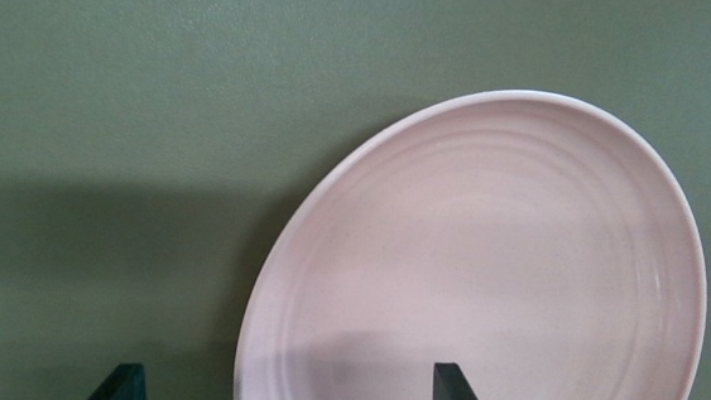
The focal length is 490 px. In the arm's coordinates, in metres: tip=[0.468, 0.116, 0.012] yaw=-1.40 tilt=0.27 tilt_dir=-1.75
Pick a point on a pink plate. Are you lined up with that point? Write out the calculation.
Pink plate: at (507, 235)
Spot straight below the gripper: (283, 356)
Error right in the image ≈ 0.095 m
Error up in the image ≈ 0.034 m
Image right, in the arm's axes = (cos(yaw), sin(yaw)) = (cos(-1.40), sin(-1.40)) = (0.170, -0.985)
Image up, in the arm's axes = (-sin(yaw), cos(yaw)) = (0.985, 0.170)
Move = error right × image right + error up × image up = 0.095 × (0.170, -0.985) + 0.034 × (0.985, 0.170) = (0.050, -0.088) m
Target = tip + move = (0.468, 0.116) + (0.050, -0.088) = (0.518, 0.028) m
Length of the move = √(0.050² + (-0.088)²) = 0.101 m
Lined up (within 0.02 m)? 0.101 ≥ 0.02, so no
